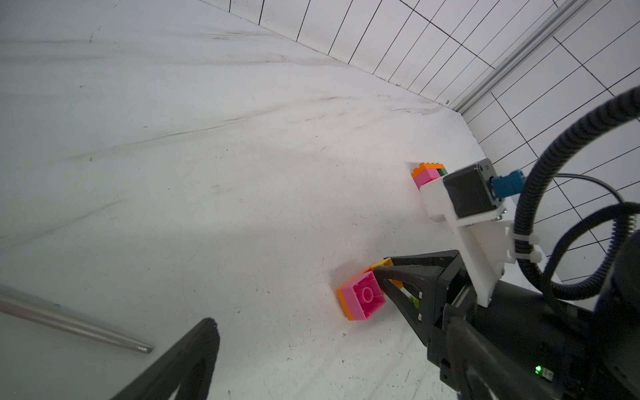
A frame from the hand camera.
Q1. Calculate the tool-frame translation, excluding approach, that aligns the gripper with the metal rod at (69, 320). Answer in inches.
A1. 6.3in left, then 1.4in down

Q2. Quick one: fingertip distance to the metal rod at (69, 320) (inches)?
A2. 6.6in

